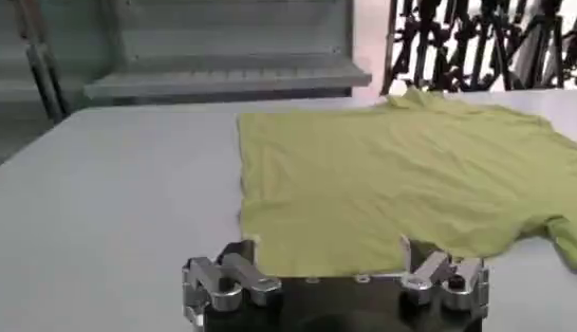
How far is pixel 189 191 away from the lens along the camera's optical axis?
16.11 inches

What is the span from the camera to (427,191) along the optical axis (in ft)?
1.29

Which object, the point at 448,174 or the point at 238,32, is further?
the point at 238,32

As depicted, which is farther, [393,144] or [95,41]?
[95,41]

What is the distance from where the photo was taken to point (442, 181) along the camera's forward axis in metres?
0.41

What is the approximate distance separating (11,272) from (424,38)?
1.33 meters

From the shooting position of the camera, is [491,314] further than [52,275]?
No

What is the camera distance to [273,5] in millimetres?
1354

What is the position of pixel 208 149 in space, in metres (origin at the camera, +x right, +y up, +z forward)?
(-0.114, 0.024, 0.512)

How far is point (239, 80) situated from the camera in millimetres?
1112

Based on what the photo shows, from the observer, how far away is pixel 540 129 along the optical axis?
1.801ft

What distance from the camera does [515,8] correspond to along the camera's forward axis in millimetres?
1443

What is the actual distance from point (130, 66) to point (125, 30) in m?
0.15

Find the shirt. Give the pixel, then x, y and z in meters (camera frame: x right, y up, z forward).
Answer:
(414, 177), at (0.157, -0.014, 0.423)

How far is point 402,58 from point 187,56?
33.98 inches

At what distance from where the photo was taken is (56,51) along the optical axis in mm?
974

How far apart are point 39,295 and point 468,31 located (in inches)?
55.01

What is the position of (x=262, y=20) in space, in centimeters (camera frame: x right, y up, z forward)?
(-10.0, 57.5, 137.5)
